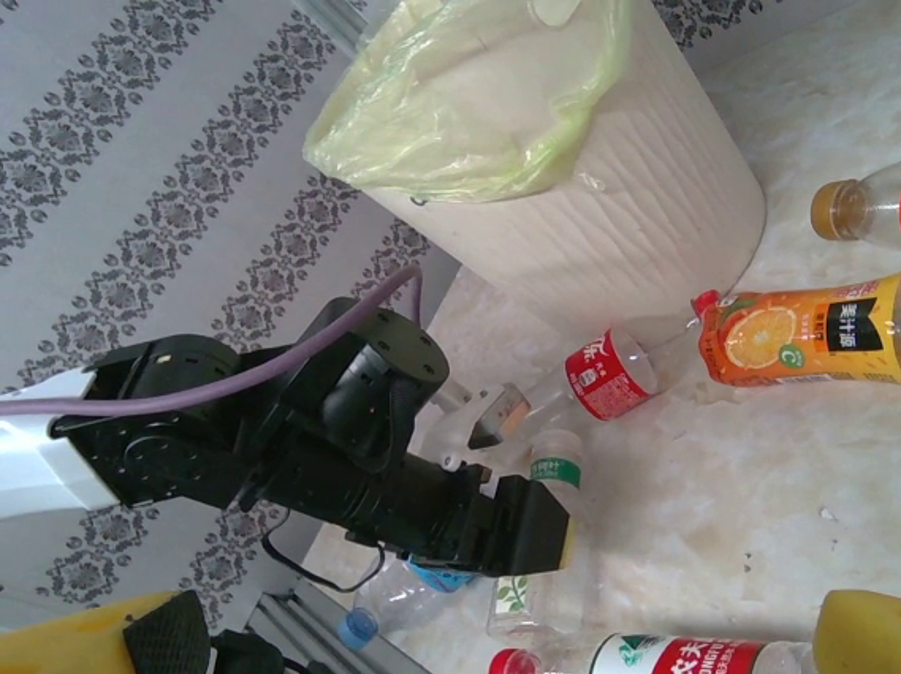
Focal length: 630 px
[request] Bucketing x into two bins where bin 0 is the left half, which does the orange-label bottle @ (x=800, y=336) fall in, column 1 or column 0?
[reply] Column 1
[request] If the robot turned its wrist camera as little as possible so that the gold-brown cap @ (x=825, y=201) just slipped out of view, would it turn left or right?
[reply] Left
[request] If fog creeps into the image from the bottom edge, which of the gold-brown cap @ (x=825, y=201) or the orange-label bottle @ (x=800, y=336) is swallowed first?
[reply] The orange-label bottle
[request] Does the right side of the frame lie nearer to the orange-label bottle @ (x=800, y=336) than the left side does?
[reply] Yes
